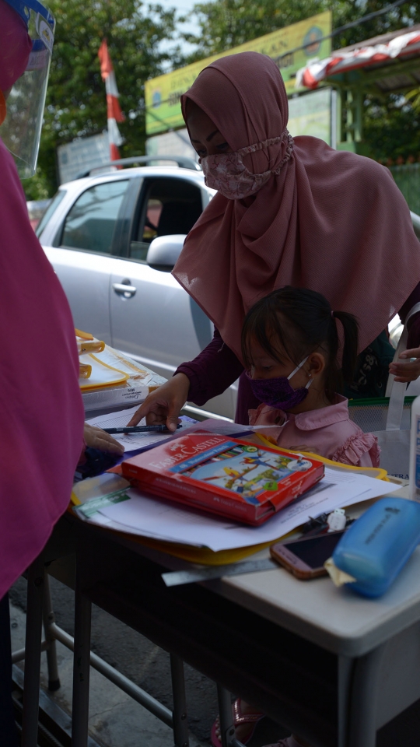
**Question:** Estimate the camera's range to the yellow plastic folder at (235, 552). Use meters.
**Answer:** Roughly 1.047 m.

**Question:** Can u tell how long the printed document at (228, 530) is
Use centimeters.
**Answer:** I'd guess 33.5 cm.

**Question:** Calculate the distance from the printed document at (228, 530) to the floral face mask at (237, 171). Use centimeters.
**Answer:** It's about 76.3 cm.

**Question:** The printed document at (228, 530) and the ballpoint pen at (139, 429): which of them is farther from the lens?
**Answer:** I think the ballpoint pen.

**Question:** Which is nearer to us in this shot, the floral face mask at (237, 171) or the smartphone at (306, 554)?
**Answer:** Looks like the smartphone.

